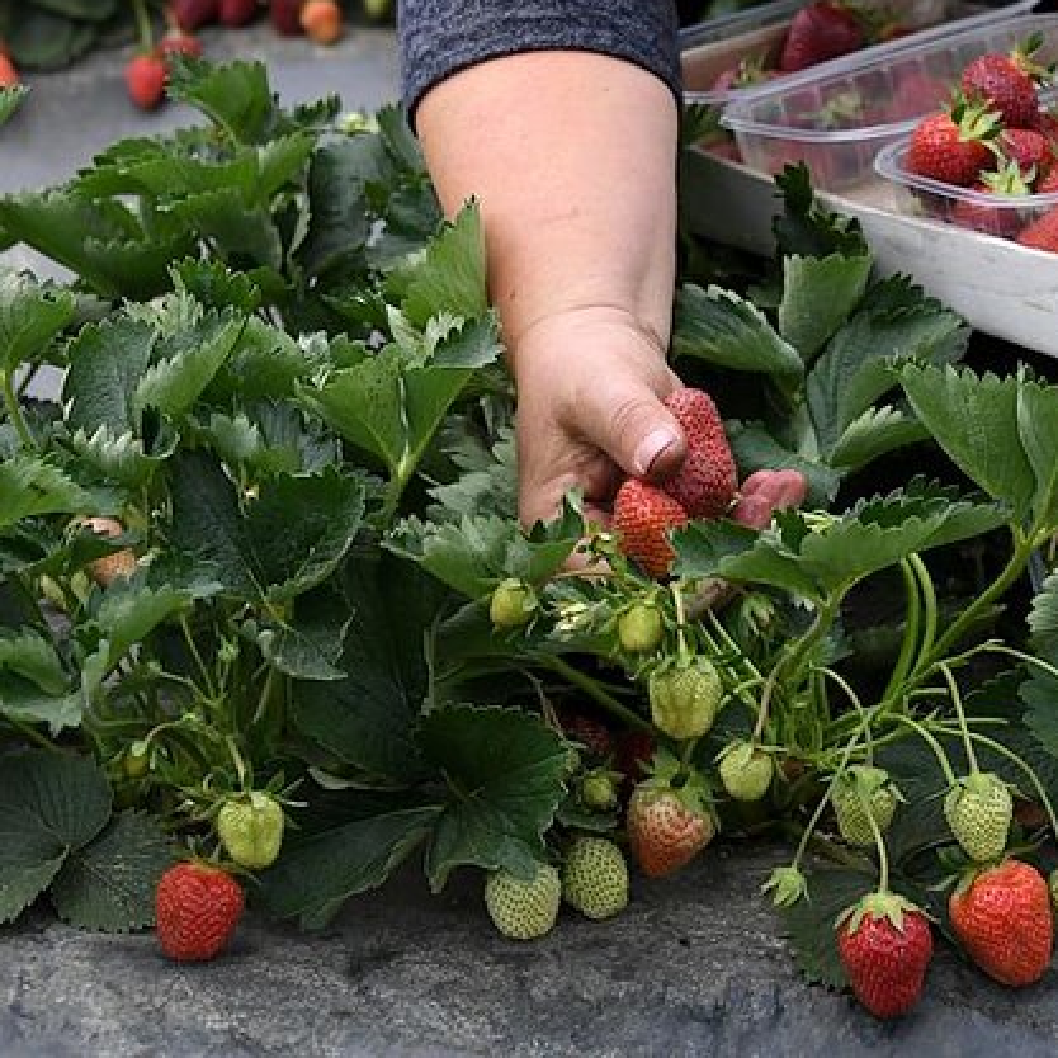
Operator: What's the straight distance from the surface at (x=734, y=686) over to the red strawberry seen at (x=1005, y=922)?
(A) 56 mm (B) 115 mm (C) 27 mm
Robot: B
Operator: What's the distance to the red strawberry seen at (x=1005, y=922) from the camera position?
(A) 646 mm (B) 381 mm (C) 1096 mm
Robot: C
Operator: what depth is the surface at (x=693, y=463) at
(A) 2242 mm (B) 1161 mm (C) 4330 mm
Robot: B
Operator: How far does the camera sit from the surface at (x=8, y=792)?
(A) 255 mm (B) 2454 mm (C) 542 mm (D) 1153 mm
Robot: D
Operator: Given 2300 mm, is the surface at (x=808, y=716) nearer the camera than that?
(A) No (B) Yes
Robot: B
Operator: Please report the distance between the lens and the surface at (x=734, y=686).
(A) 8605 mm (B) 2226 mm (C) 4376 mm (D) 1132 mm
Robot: D
